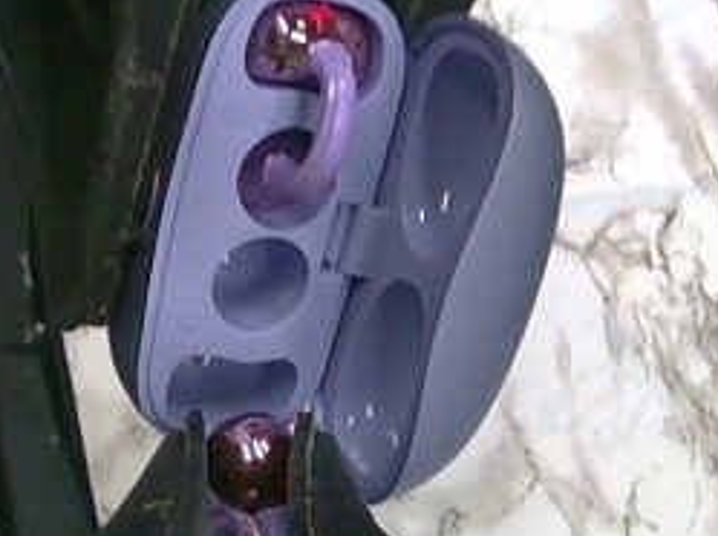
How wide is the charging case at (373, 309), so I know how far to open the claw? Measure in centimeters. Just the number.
4.9
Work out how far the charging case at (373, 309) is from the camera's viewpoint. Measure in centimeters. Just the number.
14.9
